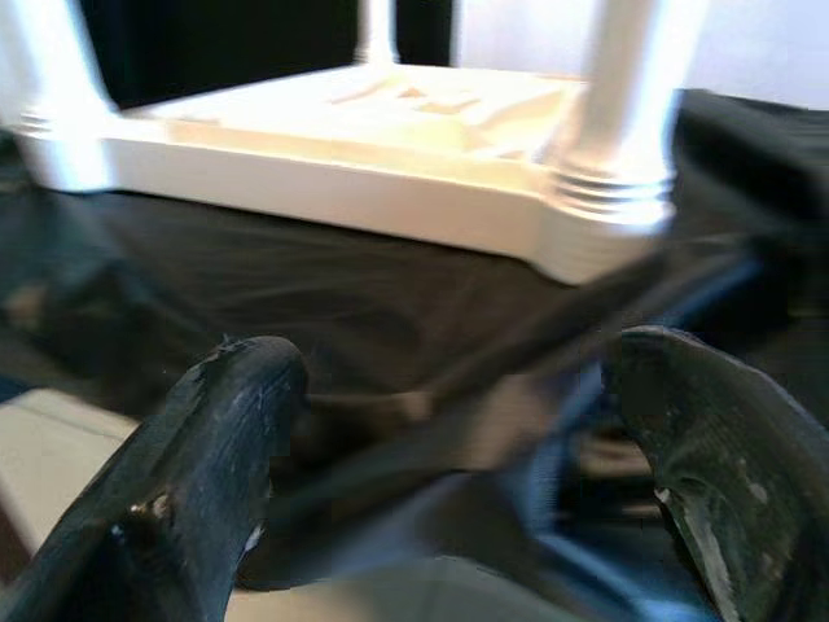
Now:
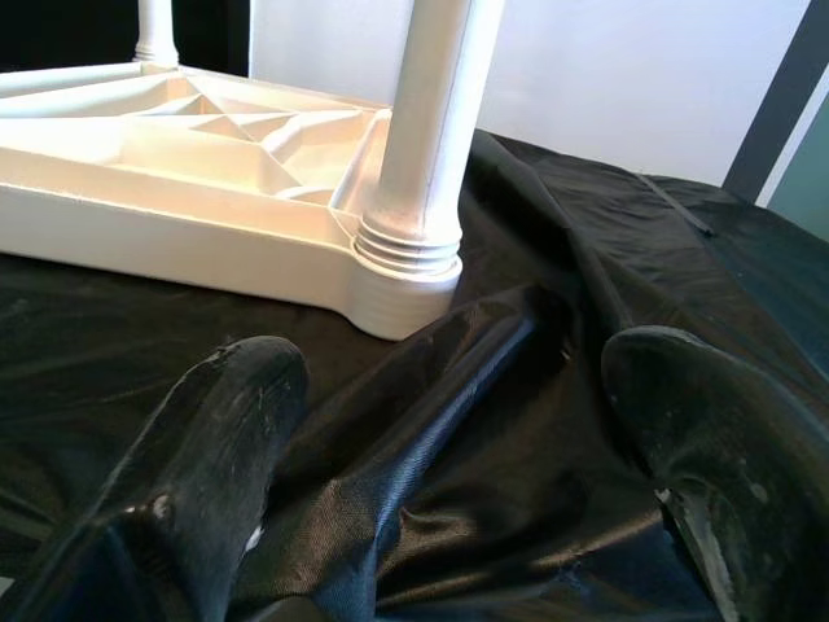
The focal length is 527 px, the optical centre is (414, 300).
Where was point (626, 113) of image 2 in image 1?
out of view
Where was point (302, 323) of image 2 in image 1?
[494, 270]
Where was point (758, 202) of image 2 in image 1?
out of view
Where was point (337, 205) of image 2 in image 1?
[534, 162]
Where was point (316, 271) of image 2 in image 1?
[509, 220]
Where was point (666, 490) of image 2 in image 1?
on the gripper
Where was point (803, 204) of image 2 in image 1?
out of view
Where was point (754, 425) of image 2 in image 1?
on the gripper
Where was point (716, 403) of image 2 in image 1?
on the gripper
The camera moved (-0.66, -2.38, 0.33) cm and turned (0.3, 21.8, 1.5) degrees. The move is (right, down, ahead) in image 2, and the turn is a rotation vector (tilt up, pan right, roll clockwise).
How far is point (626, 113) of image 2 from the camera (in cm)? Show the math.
Match in image 1: out of view, so can't triangulate
Estimated depth: about 84.4 cm
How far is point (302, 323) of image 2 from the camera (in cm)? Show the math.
Match in image 1: (494, 270)
Lens distortion: small
With the camera's turn undone = (494, 270) rotated by (-0.3, -21.8, -1.5) degrees = (290, 273)
Disparity in y = 273 - 323 = -50 px
Pixels from centre = 273 - 300 = -27 px
Depth = (focal length * move down - pixels from centre * move ahead) / disparity = (527 * (-2.38) - (-27) * 0.33) / (-50) = (-1254.26 - (-8.91)) / (-50) = -1245.35 / (-50) = 24.9 cm
